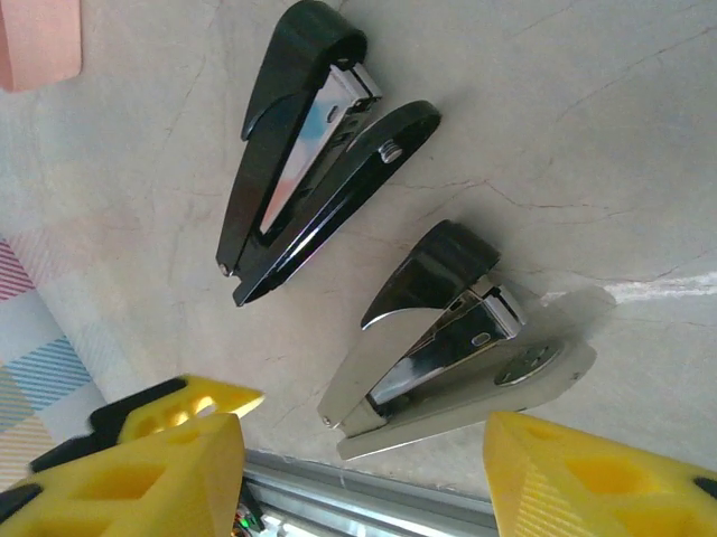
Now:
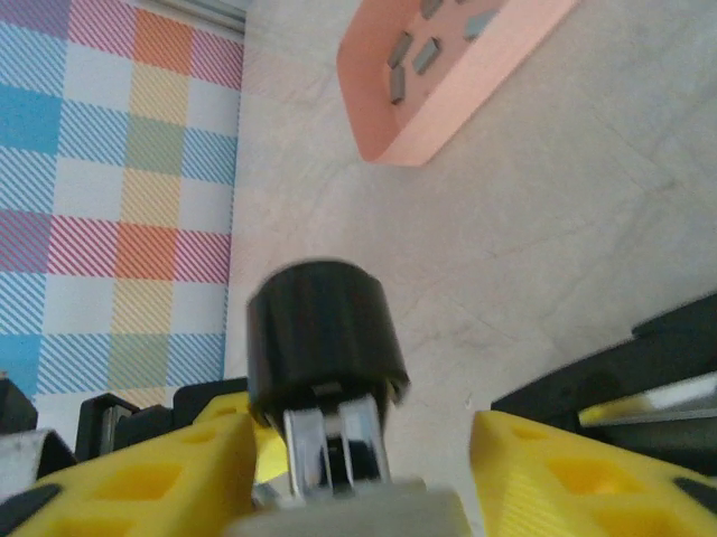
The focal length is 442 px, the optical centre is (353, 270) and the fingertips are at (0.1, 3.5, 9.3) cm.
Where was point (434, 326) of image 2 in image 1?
[174, 220]
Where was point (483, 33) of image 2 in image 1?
out of view
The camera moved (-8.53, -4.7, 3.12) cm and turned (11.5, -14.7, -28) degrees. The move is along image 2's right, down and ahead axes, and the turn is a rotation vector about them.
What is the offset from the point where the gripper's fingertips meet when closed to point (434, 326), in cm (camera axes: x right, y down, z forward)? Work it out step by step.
Match in image 1: (174, 220)
Lens distortion: small
Without the rotation = (174, 220) rotated by (-11.5, 14.7, 28) degrees = (314, 260)
Disparity in x = 314 - 434 = -120 px
Pixels from centre = 314 - 353 = -39 px
Depth = (focal length × move right - pixels from centre × move ahead) / disparity = (442 × (-8.53) - (-39) × 3.12) / (-120) = (-3770.26 - (-121.68)) / (-120) = -3648.58 / (-120) = 30.4 cm
Right of the camera = (x - centre x) × depth / focal length = (434 - 353) × 30.4 / 442 = 5.6 cm
Down from the camera = (y - centre y) × depth / focal length = (326 - 270) × 30.4 / 442 = 3.9 cm
From the fingertips = (right, down, depth) - fingertips = (5.6, 3.9, 30.4) - (0.1, 3.5, 9.3) = (5.5, 0.4, 21.1) cm
Would the fingertips close on that exact spot? no
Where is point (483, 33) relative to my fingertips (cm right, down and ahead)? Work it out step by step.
Match in image 1: out of view, so can't triangulate
Depth by eye ≈ 22.2 cm
Right of the camera ≈ 6.6 cm
Down from the camera ≈ -12.1 cm
From the fingertips = (right, down, depth) - fingertips = (6.6, -12.1, 22.2) - (0.1, 3.5, 9.3) = (6.5, -15.6, 12.9) cm
Would the fingertips close on that exact spot? no
